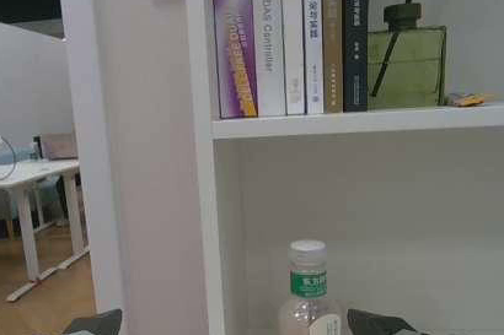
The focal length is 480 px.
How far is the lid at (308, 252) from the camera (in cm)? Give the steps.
True span ~ 4.0 cm
Edge pixels: (289, 252), (326, 252)
Span in the image = 326 - 289 = 37 px
Depth = focal length * true span / span in the image = 480 * 4.0 / 37 = 51.9 cm
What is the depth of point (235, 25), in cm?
52.9
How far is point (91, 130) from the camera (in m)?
0.773
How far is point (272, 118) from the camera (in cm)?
50.6
